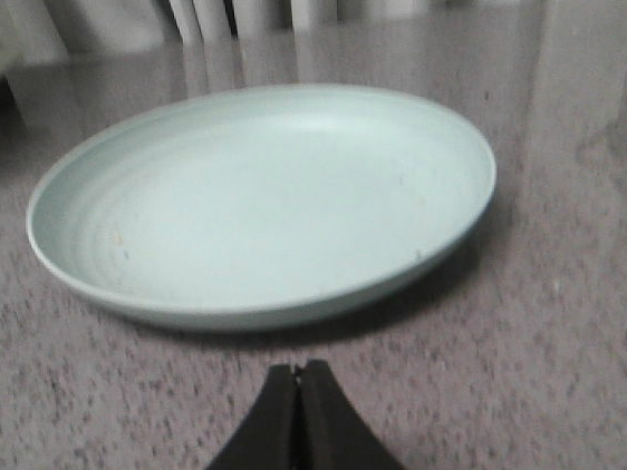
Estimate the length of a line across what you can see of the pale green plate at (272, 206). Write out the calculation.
True span: about 18.2 cm
Edges: (27, 236), (494, 181)
Span in the image = sqrt((494 - 27)^2 + (236 - 181)^2) = 470 px
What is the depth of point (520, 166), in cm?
28.0
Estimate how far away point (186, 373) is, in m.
0.185
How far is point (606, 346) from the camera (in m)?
0.180
